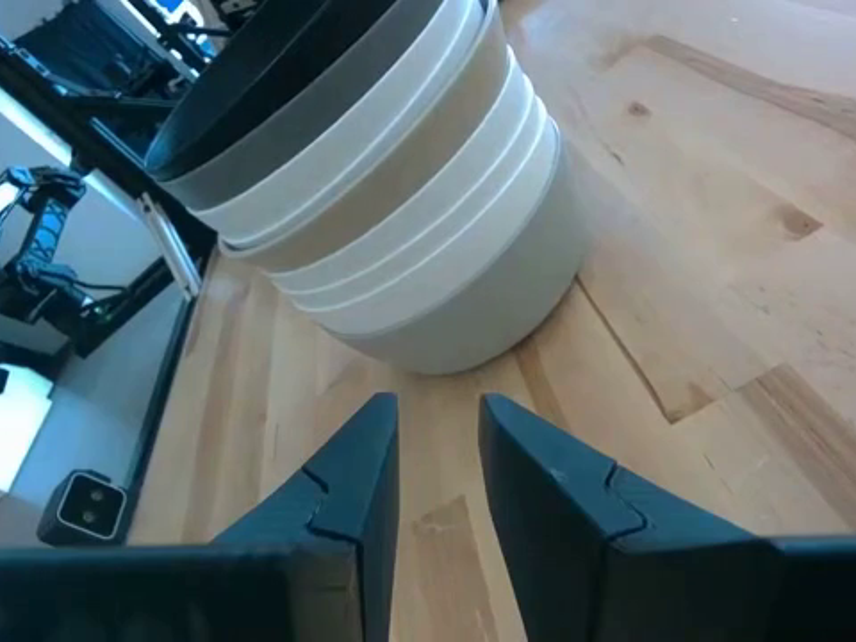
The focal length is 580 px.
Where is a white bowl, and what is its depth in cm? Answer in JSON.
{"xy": [409, 223], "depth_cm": 21.9}
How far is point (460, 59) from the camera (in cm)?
19.8
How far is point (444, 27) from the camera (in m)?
0.194
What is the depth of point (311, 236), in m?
0.221
